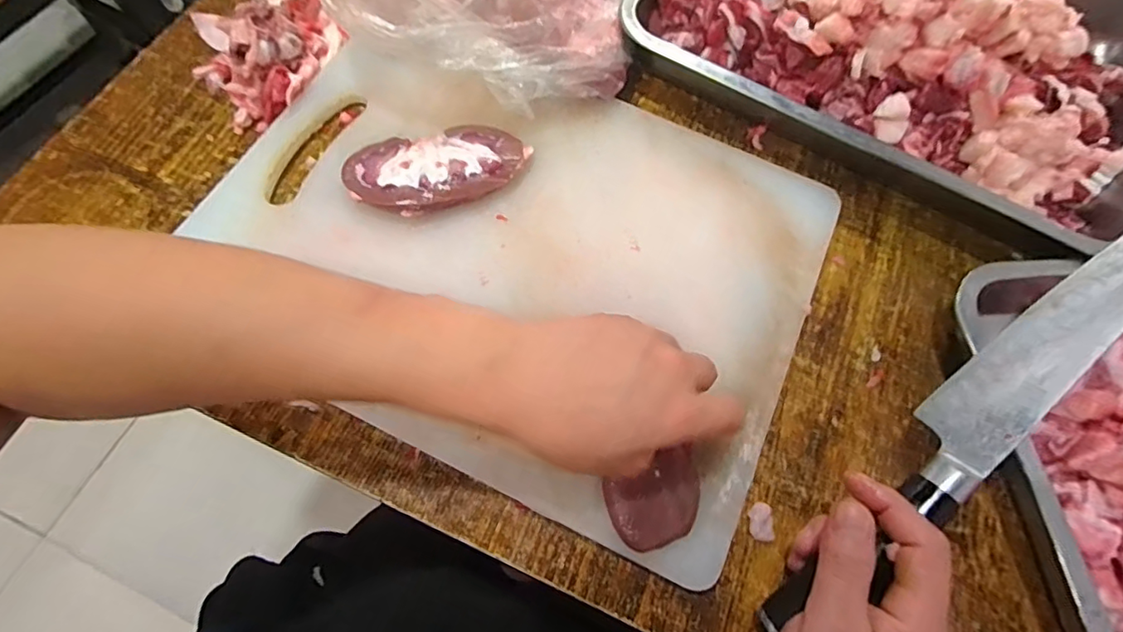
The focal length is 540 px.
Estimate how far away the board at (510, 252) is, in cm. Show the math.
Opposite edges: (175, 230), (757, 469)
Physical size ≈ 41.5 cm
Size in the image = √((757 - 175)² + (469 - 230)²) = 629 px
Depth = focal length · physical size / size in the image = 540 · 41.5 / 629 = 35.6 cm
